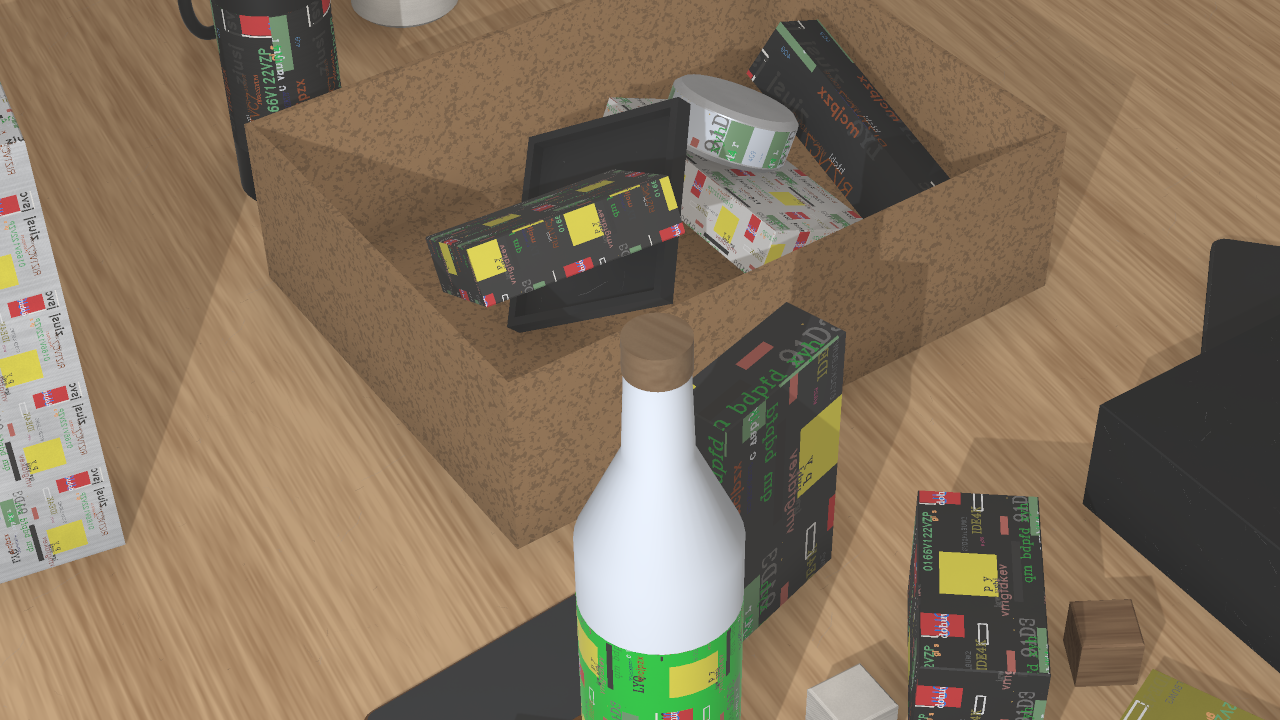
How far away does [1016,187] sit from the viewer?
1273 mm

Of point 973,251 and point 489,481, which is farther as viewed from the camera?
point 973,251

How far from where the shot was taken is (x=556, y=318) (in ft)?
4.216

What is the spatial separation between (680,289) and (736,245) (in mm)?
59

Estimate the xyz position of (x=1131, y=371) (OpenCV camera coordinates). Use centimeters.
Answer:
(30.0, 0.7, 128.7)

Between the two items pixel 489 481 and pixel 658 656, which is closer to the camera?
pixel 658 656

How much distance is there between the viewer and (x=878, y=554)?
1174 mm

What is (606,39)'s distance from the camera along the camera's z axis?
4.667 feet

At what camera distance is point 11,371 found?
3.553 feet

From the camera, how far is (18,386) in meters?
1.091

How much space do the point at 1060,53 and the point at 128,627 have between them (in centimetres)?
80.7

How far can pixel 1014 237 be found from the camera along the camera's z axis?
4.268 feet

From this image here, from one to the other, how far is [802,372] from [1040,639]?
0.173 m

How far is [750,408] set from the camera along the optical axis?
1.020 meters

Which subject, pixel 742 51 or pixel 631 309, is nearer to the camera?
pixel 631 309

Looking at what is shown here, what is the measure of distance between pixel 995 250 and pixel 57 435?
56.7 cm

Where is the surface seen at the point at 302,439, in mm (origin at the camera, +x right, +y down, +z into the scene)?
(-200, 47, 1252)
